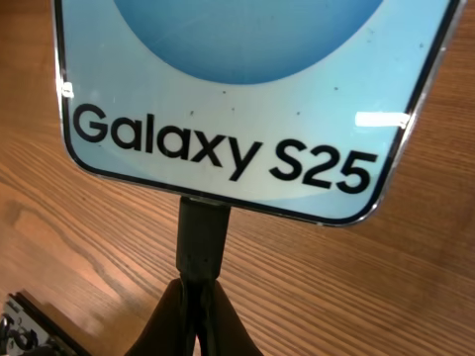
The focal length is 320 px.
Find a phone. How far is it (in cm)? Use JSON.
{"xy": [241, 102], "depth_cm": 5.9}
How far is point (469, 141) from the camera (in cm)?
26.6
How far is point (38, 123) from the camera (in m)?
0.551
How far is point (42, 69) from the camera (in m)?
0.571
